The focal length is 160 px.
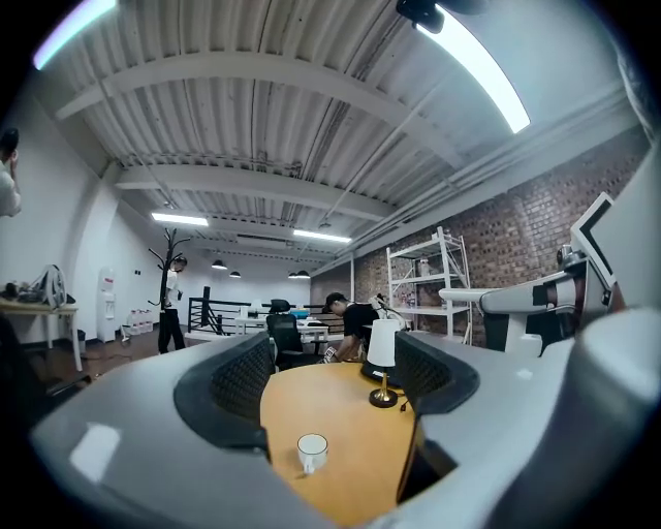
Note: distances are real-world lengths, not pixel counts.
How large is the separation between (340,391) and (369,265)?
3.525 metres

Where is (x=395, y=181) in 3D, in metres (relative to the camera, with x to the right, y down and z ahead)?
(0.976, -1.247, 2.250)

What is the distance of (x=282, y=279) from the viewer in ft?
16.386

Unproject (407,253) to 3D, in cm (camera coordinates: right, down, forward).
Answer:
(111.0, -8.4, 222.6)

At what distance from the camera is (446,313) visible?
1.432 meters

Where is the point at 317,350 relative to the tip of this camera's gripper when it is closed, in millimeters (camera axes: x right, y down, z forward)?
(-218, 1122, 1713)

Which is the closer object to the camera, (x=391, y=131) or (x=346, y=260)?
(x=391, y=131)

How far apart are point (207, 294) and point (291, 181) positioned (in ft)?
13.497

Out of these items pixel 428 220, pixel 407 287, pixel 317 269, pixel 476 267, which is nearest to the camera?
pixel 476 267

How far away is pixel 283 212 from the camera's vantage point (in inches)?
128.04

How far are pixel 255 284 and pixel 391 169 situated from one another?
4.815 m

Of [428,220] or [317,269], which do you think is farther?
[317,269]

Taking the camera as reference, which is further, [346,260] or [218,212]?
[346,260]

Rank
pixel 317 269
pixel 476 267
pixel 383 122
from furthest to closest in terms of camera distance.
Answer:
pixel 317 269, pixel 476 267, pixel 383 122

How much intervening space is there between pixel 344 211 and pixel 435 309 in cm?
200.3

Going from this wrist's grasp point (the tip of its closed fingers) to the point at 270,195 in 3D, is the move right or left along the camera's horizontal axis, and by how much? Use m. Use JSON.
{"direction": "left", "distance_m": 0.945}

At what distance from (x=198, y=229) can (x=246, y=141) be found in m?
3.484

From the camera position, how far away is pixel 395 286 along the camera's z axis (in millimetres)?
3012

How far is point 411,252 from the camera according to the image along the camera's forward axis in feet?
7.064

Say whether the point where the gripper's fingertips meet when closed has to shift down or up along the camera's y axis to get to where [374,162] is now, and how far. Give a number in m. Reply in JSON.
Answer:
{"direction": "up", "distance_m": 1.386}

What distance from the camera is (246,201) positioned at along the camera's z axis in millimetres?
2800

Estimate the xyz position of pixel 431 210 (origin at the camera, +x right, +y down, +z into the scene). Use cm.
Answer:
(168.7, -85.1, 238.8)

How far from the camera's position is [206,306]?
3.622 meters

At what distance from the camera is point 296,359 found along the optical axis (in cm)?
154.0

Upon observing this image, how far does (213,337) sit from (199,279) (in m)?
2.145

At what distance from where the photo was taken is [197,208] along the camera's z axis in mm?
2788

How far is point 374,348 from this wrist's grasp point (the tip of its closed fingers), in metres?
0.576
